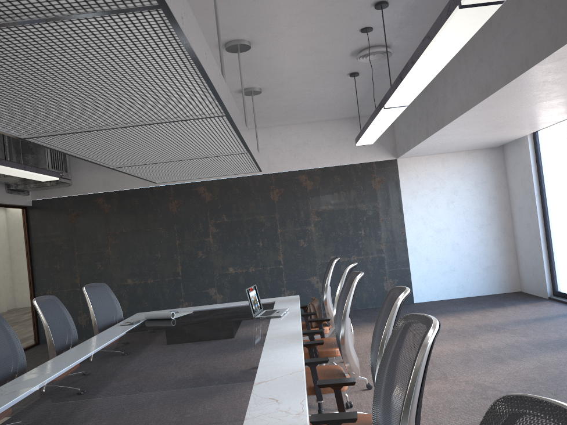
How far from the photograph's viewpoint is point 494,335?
6095 millimetres

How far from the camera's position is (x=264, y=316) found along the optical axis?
4627mm

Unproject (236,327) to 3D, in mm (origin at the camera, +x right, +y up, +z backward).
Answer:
(-402, -976, -4383)

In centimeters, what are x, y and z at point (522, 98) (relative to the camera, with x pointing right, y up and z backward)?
(235, 112, -505)

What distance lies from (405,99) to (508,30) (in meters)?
1.07

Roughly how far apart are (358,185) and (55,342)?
5837 millimetres

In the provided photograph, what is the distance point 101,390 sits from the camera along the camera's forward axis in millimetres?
2881

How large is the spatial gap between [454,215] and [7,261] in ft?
24.7

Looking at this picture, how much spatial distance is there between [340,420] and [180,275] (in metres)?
7.04

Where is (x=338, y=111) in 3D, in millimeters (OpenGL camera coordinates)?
(907, 1656, -8416)

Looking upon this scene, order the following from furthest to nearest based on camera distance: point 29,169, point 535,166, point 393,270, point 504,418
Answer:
point 393,270 → point 535,166 → point 29,169 → point 504,418

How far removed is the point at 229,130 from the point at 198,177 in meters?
2.76

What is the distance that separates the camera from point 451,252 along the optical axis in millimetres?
8974

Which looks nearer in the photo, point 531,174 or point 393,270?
point 531,174

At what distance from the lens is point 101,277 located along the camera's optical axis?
9086 millimetres

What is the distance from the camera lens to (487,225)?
8.97m

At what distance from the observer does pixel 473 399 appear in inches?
163

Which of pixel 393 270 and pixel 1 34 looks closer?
pixel 1 34

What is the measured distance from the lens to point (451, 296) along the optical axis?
8.95 metres

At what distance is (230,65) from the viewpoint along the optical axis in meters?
5.56

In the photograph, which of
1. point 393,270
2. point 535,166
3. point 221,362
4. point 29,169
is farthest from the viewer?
point 393,270

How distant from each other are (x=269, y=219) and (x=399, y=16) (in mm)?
4922
